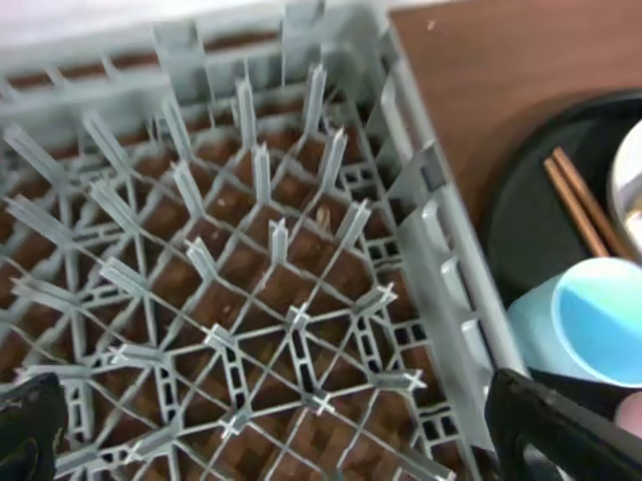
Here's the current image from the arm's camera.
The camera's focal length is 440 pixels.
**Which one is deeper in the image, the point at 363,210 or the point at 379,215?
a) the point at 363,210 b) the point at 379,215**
b

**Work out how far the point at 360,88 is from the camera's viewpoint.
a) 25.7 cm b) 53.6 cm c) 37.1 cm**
c

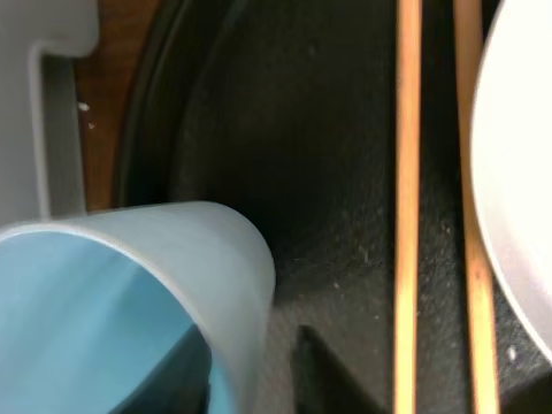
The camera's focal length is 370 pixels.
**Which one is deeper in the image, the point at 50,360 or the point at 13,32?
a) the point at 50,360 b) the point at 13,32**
b

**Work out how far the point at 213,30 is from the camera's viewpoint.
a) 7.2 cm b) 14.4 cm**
b

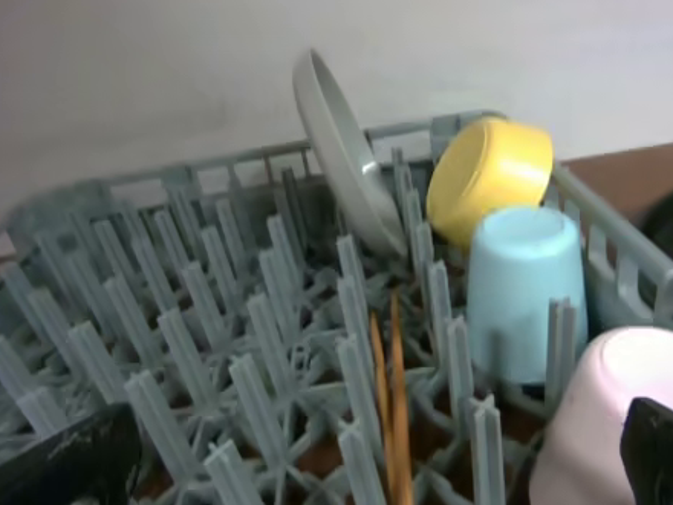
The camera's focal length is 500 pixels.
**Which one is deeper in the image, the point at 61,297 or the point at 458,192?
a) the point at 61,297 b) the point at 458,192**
a

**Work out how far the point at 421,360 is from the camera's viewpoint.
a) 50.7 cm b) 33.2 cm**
b

